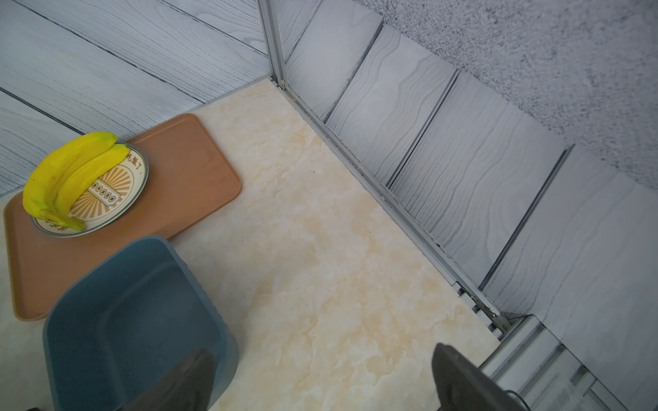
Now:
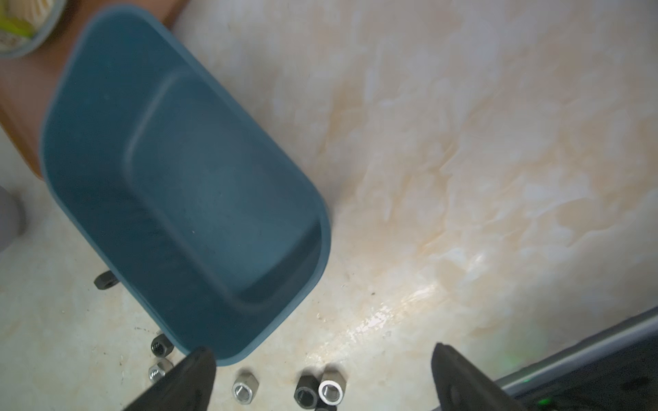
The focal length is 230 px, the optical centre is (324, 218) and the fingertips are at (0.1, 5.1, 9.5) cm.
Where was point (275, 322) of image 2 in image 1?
out of view
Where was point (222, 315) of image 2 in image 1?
out of view
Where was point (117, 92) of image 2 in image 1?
[126, 273]
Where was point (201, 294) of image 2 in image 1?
out of view
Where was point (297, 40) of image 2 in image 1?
[243, 256]
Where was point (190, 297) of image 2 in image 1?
out of view
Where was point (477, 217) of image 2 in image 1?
[327, 364]
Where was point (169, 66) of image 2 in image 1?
[163, 260]
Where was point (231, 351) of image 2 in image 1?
out of view
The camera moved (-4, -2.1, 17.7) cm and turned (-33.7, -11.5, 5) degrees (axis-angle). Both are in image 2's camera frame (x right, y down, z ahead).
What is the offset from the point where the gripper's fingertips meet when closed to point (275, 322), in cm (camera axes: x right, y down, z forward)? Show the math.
In image 1: out of view, so can't triangulate
Depth by eye: about 16.7 cm
Right of the camera: about -3.6 cm
Down from the camera: about 7.0 cm
From the fingertips = (right, down, depth) - fingertips = (-3.6, 7.0, 16.7) - (0.1, 5.1, 9.5) = (-3.7, 1.9, 7.2) cm
Between the fingers? no
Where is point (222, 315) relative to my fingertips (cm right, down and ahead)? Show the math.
In image 1: out of view, so can't triangulate
Depth by eye: about 23.2 cm
Right of the camera: about -10.2 cm
Down from the camera: about 9.1 cm
From the fingertips = (right, down, depth) - fingertips = (-10.2, 9.1, 23.2) - (0.1, 5.1, 9.5) = (-10.3, 4.0, 13.7) cm
Between the fingers? no
